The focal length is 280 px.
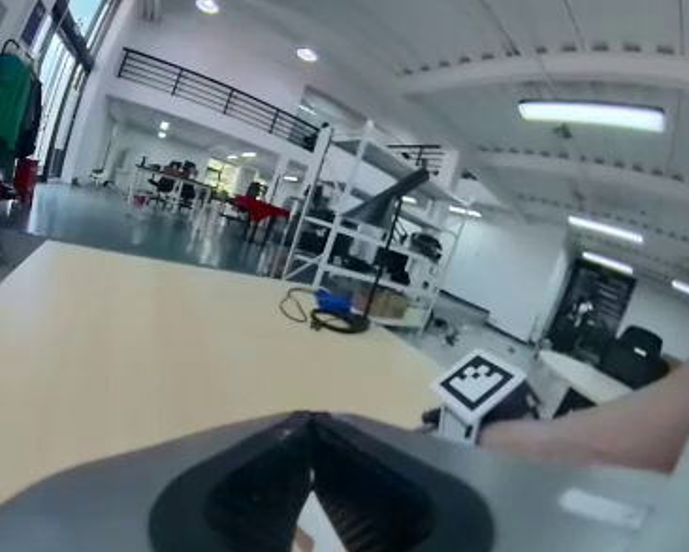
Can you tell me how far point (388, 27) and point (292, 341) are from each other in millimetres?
2721

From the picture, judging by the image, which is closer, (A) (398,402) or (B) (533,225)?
(A) (398,402)

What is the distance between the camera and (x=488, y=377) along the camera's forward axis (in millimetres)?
242

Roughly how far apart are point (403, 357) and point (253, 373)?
0.44 metres

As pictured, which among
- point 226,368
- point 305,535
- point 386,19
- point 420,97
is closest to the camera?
point 305,535

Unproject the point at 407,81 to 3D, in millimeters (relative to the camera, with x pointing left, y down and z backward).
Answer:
(-714, -2051, -2661)

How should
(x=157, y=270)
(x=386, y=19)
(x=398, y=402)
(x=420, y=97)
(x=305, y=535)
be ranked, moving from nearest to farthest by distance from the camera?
(x=305, y=535)
(x=398, y=402)
(x=157, y=270)
(x=386, y=19)
(x=420, y=97)

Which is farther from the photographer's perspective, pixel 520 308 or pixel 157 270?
pixel 520 308

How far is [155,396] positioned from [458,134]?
4.27 metres

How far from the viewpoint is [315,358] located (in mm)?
570

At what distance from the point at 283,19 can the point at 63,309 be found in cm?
272.9

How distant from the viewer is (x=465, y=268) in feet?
21.21

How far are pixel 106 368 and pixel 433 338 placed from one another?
3931 millimetres

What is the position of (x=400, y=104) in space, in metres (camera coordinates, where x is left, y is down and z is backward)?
(-0.687, -1.995, -3.017)

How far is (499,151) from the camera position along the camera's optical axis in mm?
3685

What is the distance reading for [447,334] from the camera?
13.304 ft

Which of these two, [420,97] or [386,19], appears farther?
[420,97]

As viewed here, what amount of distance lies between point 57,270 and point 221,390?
48.0 centimetres

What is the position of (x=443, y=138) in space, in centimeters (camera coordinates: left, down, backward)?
(-135.4, -183.0, -353.2)

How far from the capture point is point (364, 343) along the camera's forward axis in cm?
74.2

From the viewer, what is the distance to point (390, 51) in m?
2.34

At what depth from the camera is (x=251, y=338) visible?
21.58 inches

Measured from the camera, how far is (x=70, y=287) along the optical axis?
40.6 cm
